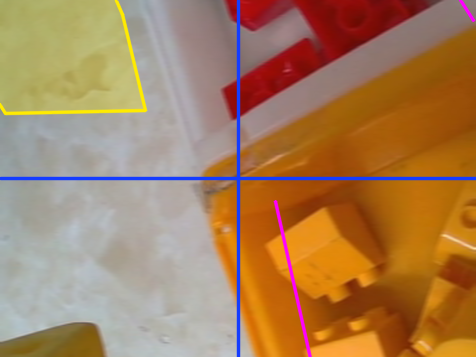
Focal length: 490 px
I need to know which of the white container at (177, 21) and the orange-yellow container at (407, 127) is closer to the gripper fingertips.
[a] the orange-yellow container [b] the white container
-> [a]
